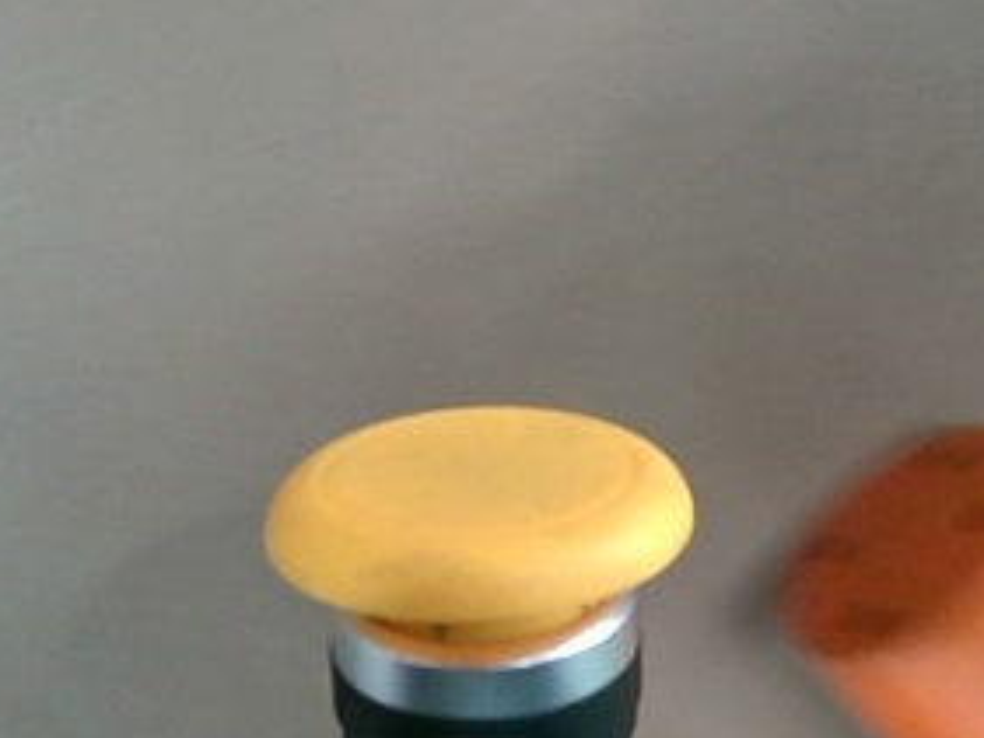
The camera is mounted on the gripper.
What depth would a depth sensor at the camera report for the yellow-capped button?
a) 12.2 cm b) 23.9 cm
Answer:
a)
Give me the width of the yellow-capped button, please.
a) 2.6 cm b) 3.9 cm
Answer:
b)
